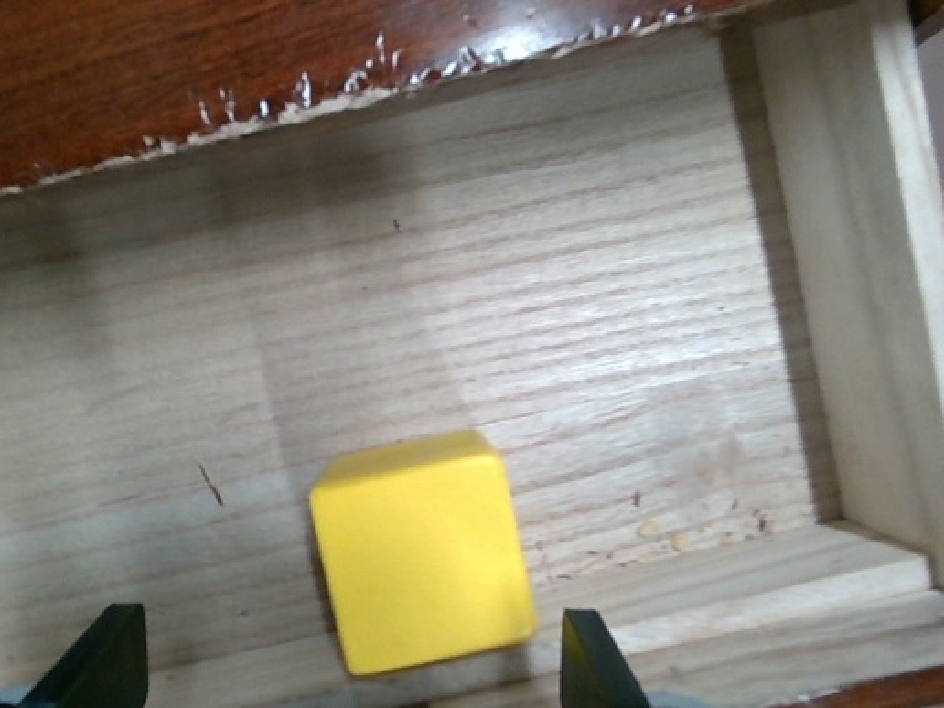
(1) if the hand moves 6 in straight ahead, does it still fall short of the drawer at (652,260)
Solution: No.
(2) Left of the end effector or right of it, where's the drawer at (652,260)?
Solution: right
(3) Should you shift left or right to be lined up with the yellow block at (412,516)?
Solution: right
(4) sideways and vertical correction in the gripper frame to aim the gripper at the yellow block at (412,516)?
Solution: Right: 0.5 in; up: 0.8 in.
